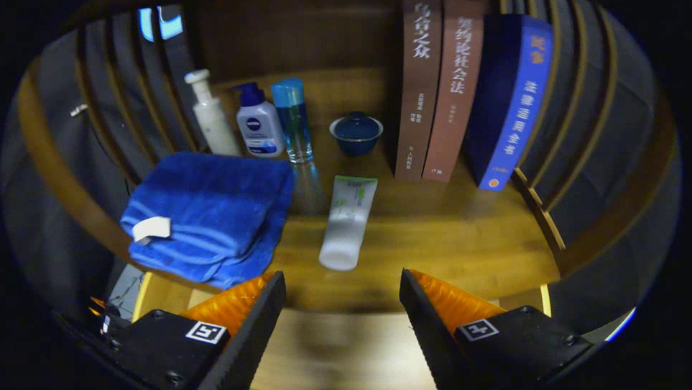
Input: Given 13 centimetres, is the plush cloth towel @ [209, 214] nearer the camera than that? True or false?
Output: false
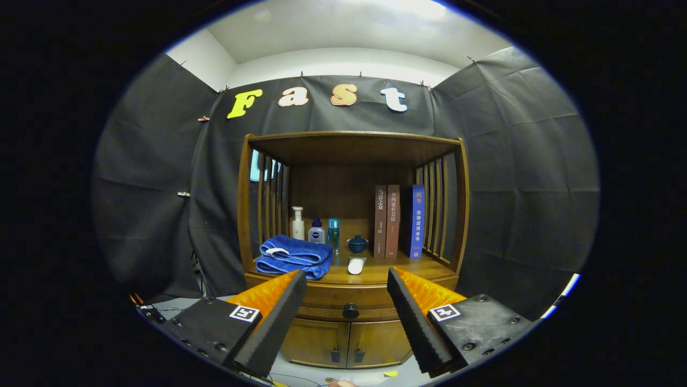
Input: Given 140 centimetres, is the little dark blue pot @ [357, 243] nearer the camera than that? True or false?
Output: true
